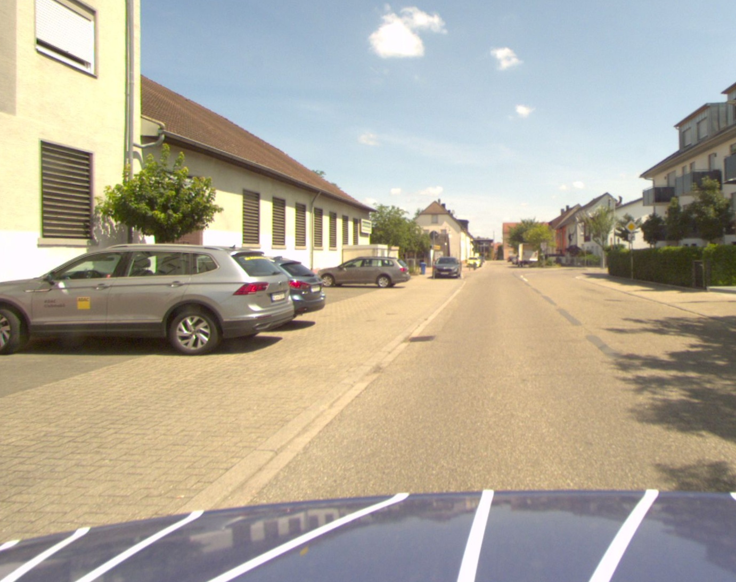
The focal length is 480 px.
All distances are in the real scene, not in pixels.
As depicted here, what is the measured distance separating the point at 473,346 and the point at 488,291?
42.9 feet

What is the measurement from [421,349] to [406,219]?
3637 centimetres

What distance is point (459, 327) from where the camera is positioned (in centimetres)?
1186

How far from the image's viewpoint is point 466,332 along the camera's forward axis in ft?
34.2

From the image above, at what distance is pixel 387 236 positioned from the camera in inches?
1751

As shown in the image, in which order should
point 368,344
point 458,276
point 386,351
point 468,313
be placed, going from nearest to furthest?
1. point 386,351
2. point 368,344
3. point 468,313
4. point 458,276

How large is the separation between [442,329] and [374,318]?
278cm

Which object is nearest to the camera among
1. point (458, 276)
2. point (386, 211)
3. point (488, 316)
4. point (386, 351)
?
point (386, 351)

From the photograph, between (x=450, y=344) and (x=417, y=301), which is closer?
(x=450, y=344)

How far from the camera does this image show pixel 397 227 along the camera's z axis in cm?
4524

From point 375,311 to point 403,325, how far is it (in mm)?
3313

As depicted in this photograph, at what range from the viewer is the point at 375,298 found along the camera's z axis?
19.3 metres

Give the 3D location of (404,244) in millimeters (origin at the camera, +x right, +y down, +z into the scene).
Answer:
(3146, -4171, 44244)

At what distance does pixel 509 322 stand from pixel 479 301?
4907 mm

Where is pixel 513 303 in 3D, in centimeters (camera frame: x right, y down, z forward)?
(508, 50, 1678)

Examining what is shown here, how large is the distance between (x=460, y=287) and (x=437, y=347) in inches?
617

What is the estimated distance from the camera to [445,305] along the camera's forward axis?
16230mm

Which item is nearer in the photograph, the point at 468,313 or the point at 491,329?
the point at 491,329

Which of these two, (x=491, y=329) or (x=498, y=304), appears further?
(x=498, y=304)

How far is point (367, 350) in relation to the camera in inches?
363

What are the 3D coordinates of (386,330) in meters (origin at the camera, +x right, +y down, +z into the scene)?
(0.41, 0.88, 11.13)

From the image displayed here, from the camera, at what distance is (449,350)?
864 cm

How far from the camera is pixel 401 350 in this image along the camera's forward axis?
9095 millimetres
